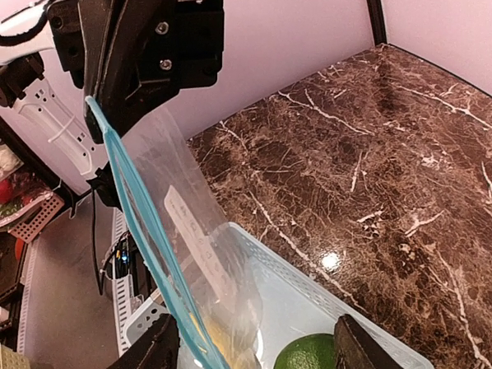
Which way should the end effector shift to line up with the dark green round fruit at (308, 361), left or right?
Right
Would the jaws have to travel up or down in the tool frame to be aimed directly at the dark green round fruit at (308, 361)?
Down
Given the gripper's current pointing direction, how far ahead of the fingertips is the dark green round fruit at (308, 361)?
7.9 cm
